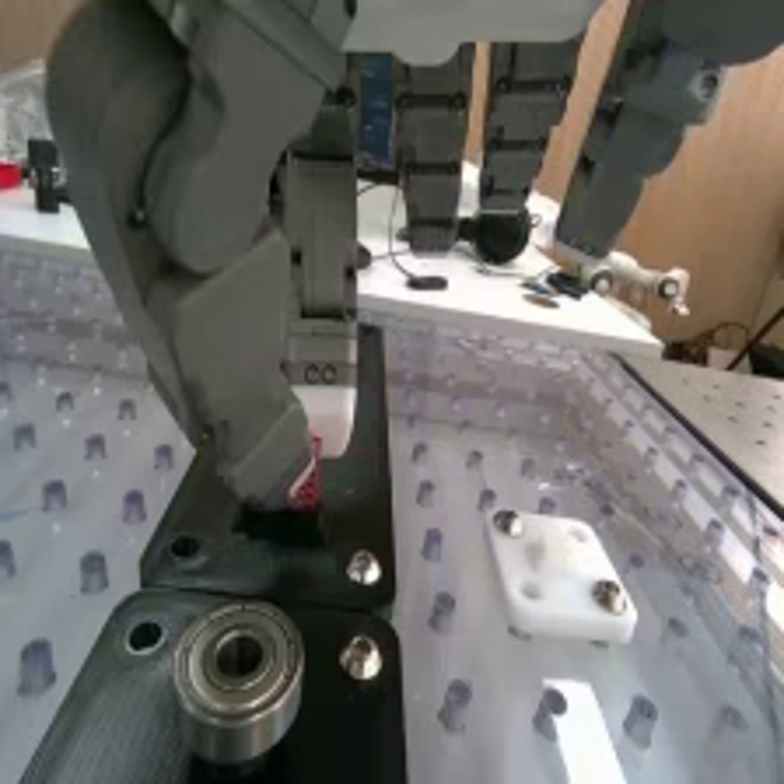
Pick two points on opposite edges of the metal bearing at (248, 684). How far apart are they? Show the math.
True size ≈ 2.2 cm
Endpoints: (176, 684), (299, 684)
Apparent size = 299 - 176 = 123 px
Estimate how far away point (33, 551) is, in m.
0.135
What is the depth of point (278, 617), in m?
0.098
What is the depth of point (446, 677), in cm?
12.4
